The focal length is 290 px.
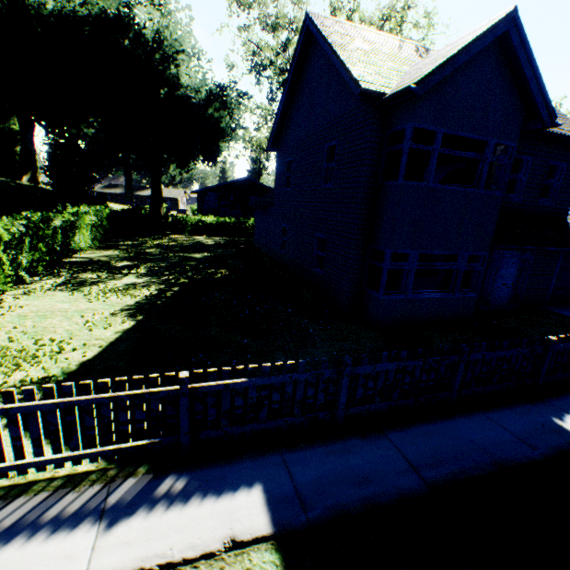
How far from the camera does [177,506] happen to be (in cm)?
345

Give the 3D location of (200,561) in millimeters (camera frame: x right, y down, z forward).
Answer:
(-849, 2762, 2948)

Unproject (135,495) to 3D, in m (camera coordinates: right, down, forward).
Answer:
(-1.79, 2.53, 3.54)

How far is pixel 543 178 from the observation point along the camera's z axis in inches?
460

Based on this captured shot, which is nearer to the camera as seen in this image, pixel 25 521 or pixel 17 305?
pixel 25 521

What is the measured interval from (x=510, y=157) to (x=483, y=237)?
8.42 feet

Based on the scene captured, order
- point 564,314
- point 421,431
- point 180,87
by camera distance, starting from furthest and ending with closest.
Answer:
point 180,87
point 564,314
point 421,431

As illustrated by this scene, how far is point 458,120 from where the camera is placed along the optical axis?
27.9ft

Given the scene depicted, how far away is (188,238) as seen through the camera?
1080 inches

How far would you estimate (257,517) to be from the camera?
341 cm

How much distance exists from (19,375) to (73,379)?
1.08m

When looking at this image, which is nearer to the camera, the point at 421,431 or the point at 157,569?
the point at 157,569

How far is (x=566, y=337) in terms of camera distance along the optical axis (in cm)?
661

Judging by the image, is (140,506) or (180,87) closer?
(140,506)

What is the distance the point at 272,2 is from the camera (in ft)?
80.7

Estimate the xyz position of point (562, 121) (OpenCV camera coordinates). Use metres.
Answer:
(11.56, -6.85, 12.35)

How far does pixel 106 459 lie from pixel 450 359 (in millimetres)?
5828

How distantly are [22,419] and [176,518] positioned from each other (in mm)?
3251

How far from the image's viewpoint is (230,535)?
3202 mm

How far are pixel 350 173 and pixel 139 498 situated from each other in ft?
32.7

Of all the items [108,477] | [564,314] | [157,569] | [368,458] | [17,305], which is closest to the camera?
[157,569]

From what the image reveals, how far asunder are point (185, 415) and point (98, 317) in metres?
6.26

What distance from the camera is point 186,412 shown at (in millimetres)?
4074
